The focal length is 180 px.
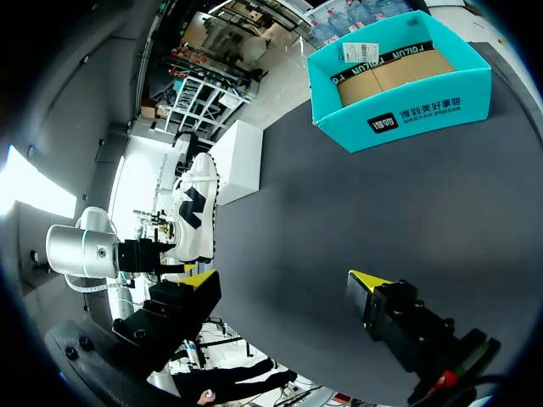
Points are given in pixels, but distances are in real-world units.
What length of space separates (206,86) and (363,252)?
464.9 centimetres

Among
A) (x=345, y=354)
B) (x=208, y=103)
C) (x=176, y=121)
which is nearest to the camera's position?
(x=345, y=354)

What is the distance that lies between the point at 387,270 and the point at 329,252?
0.520 ft

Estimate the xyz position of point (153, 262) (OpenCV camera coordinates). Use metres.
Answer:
(-0.244, 0.101, 0.258)

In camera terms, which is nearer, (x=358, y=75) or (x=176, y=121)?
(x=358, y=75)

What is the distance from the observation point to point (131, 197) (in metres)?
3.220

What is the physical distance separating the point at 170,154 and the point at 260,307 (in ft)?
16.274

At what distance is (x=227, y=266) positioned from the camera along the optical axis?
0.846 m

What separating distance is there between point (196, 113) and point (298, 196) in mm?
4545

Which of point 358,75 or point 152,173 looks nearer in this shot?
point 358,75

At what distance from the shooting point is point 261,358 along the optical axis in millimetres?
1639

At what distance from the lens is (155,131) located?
3758mm

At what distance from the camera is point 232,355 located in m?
2.186

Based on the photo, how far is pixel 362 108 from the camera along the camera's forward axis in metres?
0.261

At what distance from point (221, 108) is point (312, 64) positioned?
4381mm

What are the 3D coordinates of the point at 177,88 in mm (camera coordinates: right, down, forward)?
(-2075, -2345, 2416)

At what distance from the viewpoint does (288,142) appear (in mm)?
632

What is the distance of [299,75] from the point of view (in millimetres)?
2044

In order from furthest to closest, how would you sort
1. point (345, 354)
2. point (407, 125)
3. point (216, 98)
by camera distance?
point (216, 98) > point (345, 354) > point (407, 125)

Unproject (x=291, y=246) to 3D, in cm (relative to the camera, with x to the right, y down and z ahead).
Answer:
(2.2, 11.5, 53.8)

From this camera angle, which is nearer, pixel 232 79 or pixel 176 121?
pixel 232 79

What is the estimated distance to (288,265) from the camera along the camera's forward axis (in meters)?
0.535

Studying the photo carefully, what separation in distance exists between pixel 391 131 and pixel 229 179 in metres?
0.544
